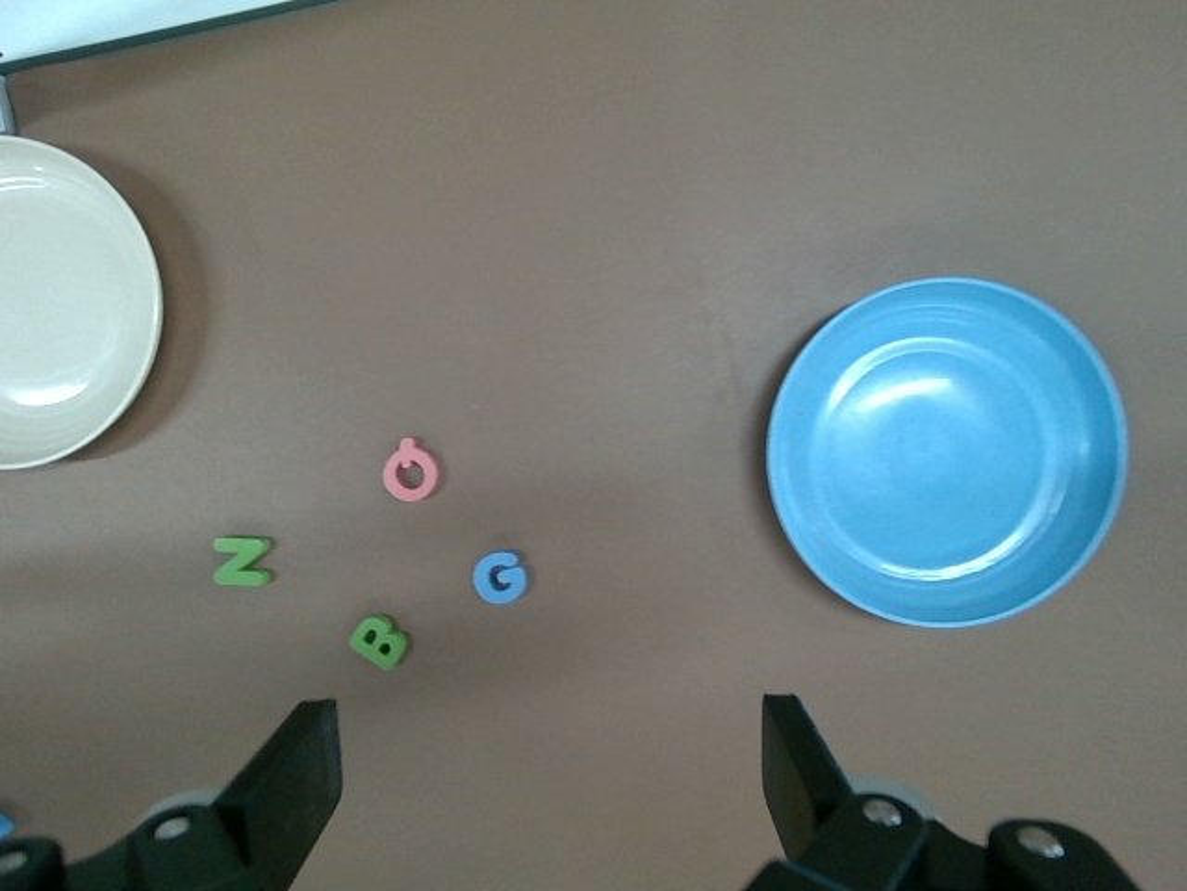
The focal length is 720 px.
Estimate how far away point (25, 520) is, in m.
0.458
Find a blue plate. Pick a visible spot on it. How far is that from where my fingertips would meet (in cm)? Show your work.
Where the fingertips would meet: pixel (550, 710), depth ~ 16.4 cm
Blue plate: pixel (950, 444), depth ~ 42.0 cm
Forward = object depth - fingertip depth = 42.0 - 16.4 = 25.6 cm
Right of the fingertips ~ 21.8 cm
Down from the fingertips ~ -6.2 cm
Straight-line distance = sqrt(forward**2 + right**2 + down**2) = sqrt(25.6**2 + 21.8**2 + (-6.2)**2) = 34.2 cm
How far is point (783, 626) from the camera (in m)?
0.434
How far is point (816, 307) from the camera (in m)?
0.429
